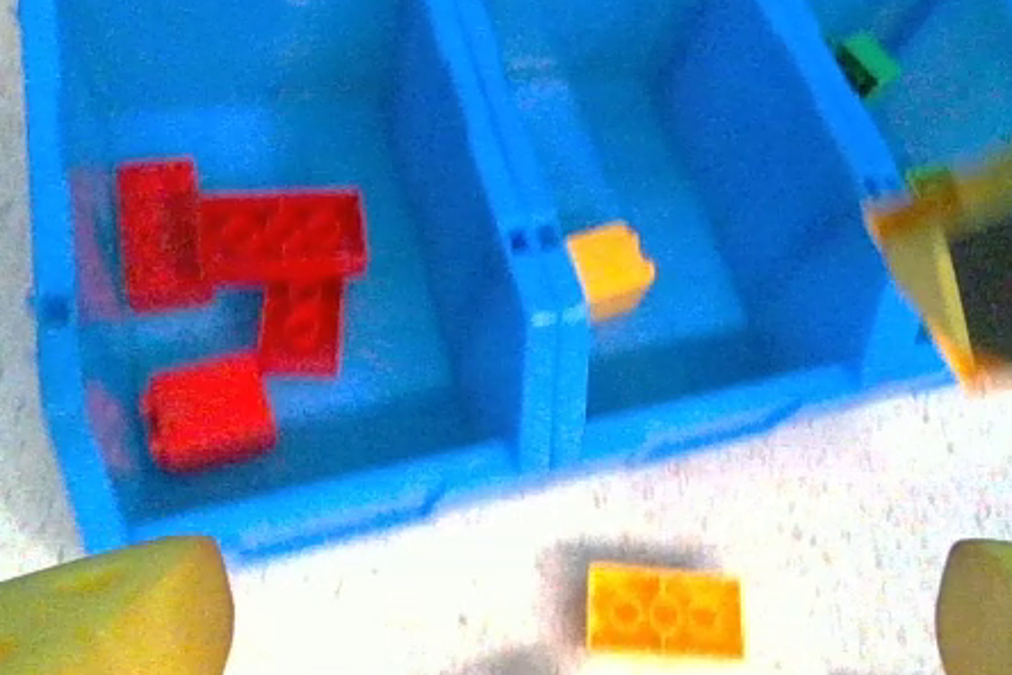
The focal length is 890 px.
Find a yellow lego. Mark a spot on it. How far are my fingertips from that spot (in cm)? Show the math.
Where the fingertips would meet: pixel (579, 587), depth ≈ 9.3 cm
Yellow lego: pixel (611, 267), depth ≈ 40.1 cm
Forward = object depth − fingertip depth = 40.1 − 9.3 = 30.8 cm
Right of the fingertips ≈ 1.9 cm
Down from the fingertips ≈ -3.1 cm
Total distance = √(forward² + right² + down²) = √(30.8² + 1.9² + (-3.1)²) = 31.0 cm
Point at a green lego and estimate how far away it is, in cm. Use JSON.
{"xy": [869, 62], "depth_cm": 47.1}
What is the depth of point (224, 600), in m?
0.094
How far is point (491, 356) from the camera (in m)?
0.332
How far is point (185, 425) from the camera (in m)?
0.320
